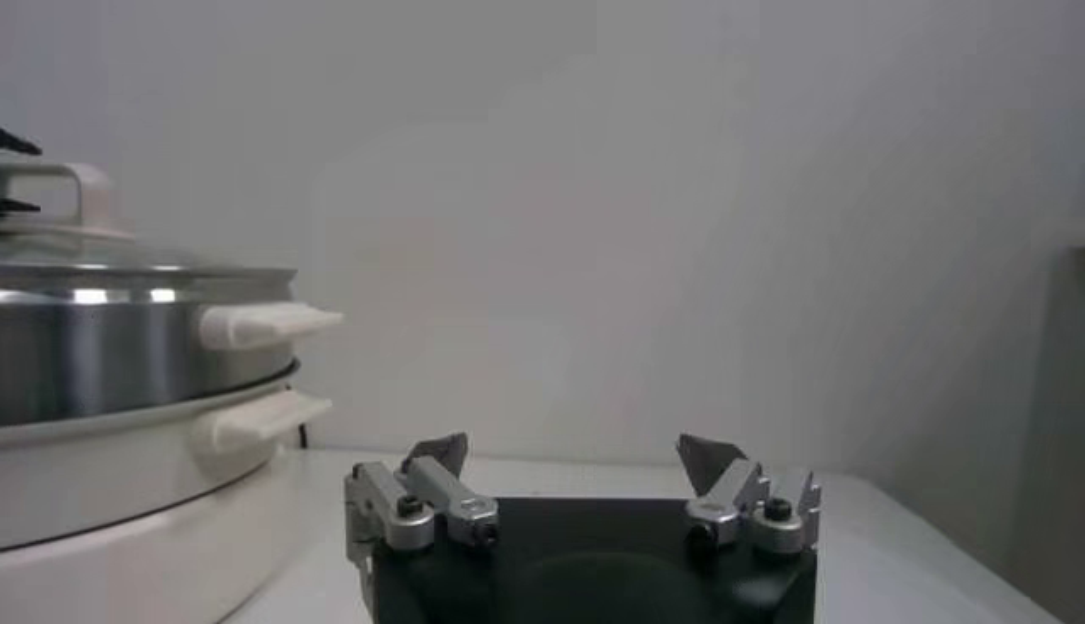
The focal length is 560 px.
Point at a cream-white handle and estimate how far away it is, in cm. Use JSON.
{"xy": [239, 328], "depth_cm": 31.7}
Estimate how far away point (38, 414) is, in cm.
25.5
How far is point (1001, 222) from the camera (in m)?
0.612
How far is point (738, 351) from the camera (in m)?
0.640
